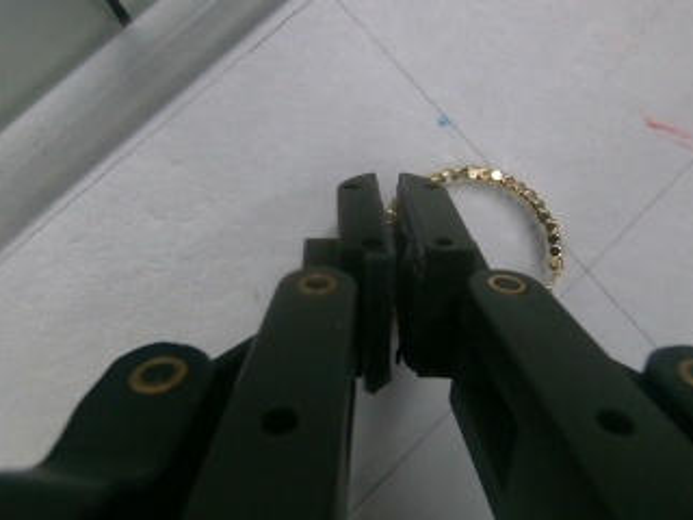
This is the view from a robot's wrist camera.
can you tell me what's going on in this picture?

a black two-fingered gripper is at a gold beaded loop on a white surface marked with thin lines, with a metallic strip in the upper left corner.

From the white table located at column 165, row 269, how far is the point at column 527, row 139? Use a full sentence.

The real-world distance between the white table located at column 165, row 269 and the point at column 527, row 139 is approximately 9.0cm.

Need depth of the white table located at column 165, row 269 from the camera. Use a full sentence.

From where the picture was taken, the white table located at column 165, row 269 is about 10.5cm away.

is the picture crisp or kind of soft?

kind of soft and a bit grainy

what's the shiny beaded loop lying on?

a white surface with thin lines

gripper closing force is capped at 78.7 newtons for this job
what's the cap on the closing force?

the closing force is capped at 78.7 newtons.

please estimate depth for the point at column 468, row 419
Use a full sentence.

The camera's distance to the point at column 468, row 419 comes out to 8.0cm.

